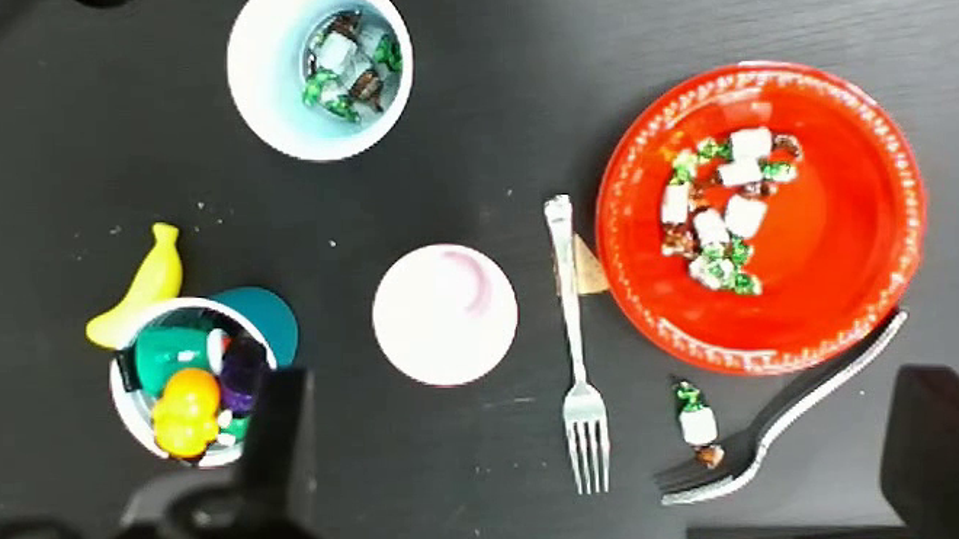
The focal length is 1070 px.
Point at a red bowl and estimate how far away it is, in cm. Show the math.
Location: (847, 220)
Opposite edges: (606, 273), (914, 163)
Size in the image = sqrt((914 - 606)**2 + (273 - 163)**2) = 327 px
Physical size ~ 17.6 cm
Depth = focal length * physical size / size in the image = 1070 * 17.6 / 327 = 57.6 cm
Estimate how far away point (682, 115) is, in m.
0.60
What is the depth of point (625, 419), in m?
0.69
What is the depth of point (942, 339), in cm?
65.2
